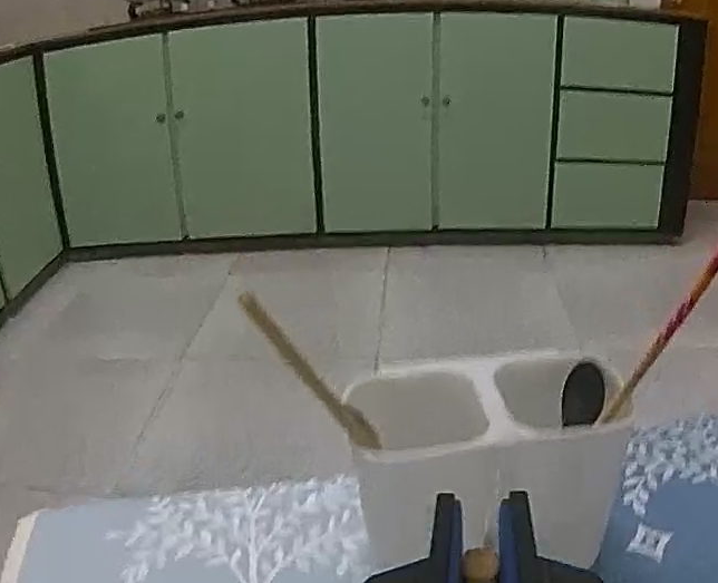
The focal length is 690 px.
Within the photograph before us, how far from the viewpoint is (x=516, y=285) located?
190.6 centimetres

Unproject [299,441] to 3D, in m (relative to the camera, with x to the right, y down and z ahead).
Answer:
(-0.124, 0.298, 1.345)

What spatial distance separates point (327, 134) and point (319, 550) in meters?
1.782

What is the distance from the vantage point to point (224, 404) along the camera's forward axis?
1.481m

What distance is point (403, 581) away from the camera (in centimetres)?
9.5

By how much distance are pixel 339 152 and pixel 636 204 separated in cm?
96.6

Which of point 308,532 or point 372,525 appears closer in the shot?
point 372,525

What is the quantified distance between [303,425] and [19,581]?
1.010 meters

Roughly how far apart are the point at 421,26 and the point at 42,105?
1271 mm

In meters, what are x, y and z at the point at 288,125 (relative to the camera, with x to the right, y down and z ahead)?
(-0.228, -0.512, 2.073)

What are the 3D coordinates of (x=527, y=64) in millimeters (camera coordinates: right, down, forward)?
(484, -686, 1920)

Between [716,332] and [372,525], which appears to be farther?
[716,332]

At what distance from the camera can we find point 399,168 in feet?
6.915

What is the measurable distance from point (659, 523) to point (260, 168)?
189.3cm

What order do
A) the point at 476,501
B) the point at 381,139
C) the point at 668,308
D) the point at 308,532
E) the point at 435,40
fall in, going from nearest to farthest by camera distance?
the point at 476,501, the point at 308,532, the point at 668,308, the point at 435,40, the point at 381,139

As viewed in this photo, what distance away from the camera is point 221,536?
0.430 meters

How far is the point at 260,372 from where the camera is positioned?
1.582m

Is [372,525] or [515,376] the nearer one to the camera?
[372,525]

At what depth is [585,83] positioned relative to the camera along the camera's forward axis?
1925 millimetres

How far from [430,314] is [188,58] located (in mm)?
1091

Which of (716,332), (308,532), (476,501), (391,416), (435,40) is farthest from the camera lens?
(435,40)

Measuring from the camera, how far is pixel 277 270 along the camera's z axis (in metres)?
2.115

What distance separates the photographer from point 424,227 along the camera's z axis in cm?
218.7
